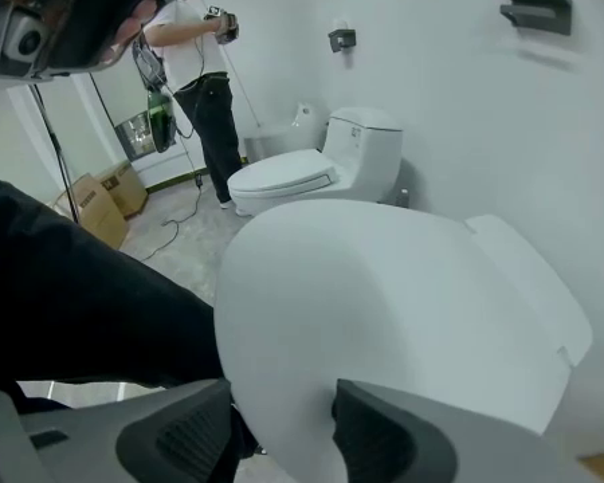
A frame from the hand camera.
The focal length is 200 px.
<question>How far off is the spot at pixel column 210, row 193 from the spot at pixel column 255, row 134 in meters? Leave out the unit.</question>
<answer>0.67</answer>
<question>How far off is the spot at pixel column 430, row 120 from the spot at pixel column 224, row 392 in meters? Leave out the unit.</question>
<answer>1.04</answer>
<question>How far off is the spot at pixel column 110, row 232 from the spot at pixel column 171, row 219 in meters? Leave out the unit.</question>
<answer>0.51</answer>
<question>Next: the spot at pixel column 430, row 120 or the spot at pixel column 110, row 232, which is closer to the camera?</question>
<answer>spot at pixel column 430, row 120</answer>
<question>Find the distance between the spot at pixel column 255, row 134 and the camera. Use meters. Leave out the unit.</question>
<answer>1.65</answer>
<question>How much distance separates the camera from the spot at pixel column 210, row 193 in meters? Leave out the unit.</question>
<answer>1.79</answer>
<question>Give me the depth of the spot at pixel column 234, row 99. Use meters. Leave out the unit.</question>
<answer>1.96</answer>
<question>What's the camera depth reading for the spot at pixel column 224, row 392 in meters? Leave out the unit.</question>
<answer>0.07</answer>
